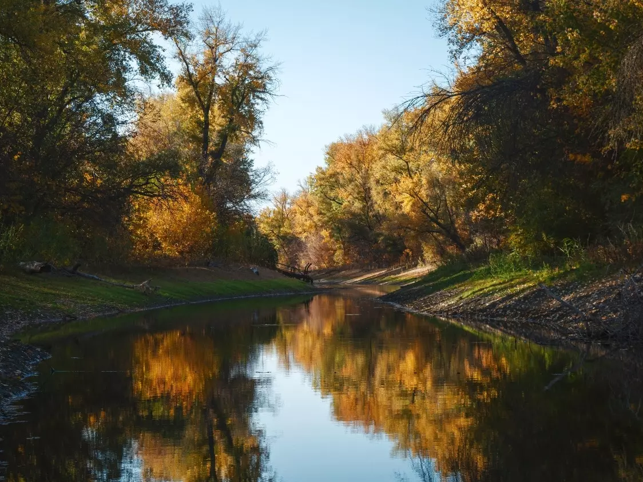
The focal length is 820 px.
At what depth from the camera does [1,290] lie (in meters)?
28.1

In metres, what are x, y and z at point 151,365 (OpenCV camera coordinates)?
(-3.44, 2.53, 16.62)

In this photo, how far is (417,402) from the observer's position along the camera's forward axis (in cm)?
1212

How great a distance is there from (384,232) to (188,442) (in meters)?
60.7

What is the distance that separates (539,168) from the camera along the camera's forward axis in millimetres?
28112

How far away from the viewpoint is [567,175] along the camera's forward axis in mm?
28067

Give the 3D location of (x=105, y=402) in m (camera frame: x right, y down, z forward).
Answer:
(-3.21, 2.41, 12.17)

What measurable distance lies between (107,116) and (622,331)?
23632 mm

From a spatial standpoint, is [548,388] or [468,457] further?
[548,388]

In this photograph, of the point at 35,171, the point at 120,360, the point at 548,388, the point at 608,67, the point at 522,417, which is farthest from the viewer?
the point at 35,171

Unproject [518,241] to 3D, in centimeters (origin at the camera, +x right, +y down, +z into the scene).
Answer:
(772, 2, 3274)

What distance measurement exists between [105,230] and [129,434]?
28.5 m

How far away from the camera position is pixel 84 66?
3085cm

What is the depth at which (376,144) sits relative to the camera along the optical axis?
78238 millimetres

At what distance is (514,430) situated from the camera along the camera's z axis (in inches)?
392

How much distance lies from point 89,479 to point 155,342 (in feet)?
44.1

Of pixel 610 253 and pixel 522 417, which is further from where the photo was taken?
pixel 610 253

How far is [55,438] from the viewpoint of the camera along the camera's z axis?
9.78 metres

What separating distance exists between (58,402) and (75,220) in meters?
25.9

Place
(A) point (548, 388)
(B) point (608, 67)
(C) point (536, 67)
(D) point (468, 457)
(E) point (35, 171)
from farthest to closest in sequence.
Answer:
1. (E) point (35, 171)
2. (C) point (536, 67)
3. (B) point (608, 67)
4. (A) point (548, 388)
5. (D) point (468, 457)

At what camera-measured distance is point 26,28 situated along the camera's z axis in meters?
24.2

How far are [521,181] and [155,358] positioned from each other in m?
16.5

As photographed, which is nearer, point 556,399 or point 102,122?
point 556,399
